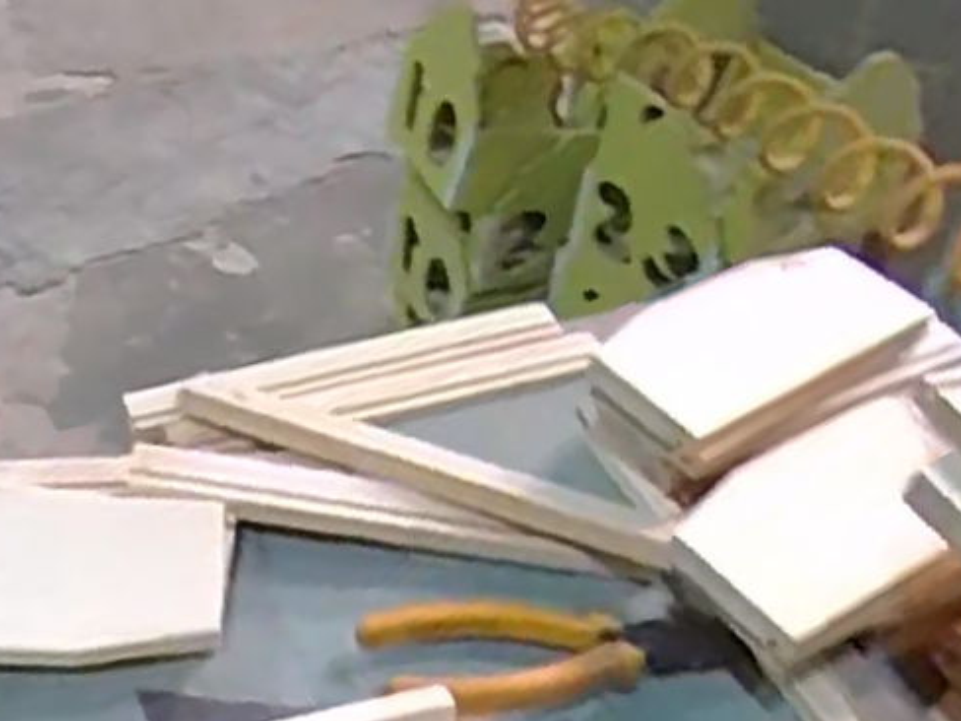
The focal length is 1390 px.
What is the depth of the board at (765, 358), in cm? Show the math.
Endpoints: (636, 448), (880, 275)
Physical size ≈ 13.2 cm
Apparent size = √((880 - 636)² + (448 - 275)²) = 299 px
Depth = focal length · physical size / apparent size = 1390 · 13.2 / 299 = 61.4 cm
